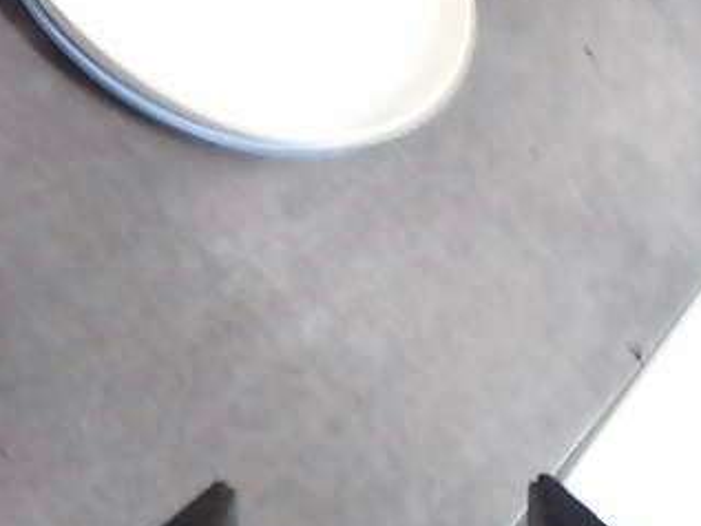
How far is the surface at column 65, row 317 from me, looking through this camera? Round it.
33 centimeters
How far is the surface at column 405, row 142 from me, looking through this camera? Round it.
43 centimeters
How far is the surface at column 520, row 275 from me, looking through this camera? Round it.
44 centimeters
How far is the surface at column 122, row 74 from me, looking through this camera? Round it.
35 centimeters
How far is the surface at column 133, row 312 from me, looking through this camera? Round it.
34 centimeters
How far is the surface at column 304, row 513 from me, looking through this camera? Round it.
35 centimeters
